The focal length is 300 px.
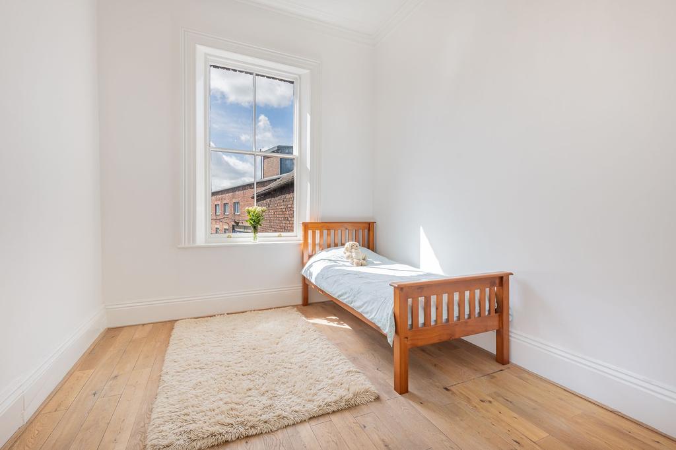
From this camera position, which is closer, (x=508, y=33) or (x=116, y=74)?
(x=508, y=33)

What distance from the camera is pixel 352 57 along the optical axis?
11.0ft

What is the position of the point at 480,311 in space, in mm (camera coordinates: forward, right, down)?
(1814, 849, 518)

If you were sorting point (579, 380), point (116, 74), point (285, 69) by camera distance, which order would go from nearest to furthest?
point (579, 380)
point (116, 74)
point (285, 69)

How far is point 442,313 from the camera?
167cm

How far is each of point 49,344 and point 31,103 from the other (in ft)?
4.04

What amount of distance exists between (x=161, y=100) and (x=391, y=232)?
2.39 meters

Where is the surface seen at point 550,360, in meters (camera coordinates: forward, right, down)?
(1.69, 1.18, 0.75)

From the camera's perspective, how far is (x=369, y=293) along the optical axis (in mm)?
1886

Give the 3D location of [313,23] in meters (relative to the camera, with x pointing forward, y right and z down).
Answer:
(3.10, -0.25, -2.05)

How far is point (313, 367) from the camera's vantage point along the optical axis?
1.78m

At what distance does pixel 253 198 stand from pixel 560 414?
277 cm

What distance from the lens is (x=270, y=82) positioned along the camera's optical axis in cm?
315

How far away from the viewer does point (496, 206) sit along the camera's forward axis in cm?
201

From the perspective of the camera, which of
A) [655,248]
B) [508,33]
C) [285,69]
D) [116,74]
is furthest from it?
[285,69]

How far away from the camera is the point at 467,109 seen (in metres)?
2.22

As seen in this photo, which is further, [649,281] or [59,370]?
[59,370]

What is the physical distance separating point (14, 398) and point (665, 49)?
3.12 metres

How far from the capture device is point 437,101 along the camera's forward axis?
2.51m

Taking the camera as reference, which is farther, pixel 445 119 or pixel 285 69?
pixel 285 69

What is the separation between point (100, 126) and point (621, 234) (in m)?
3.42

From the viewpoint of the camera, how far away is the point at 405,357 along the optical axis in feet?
5.14

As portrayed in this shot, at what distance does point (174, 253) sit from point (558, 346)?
282cm
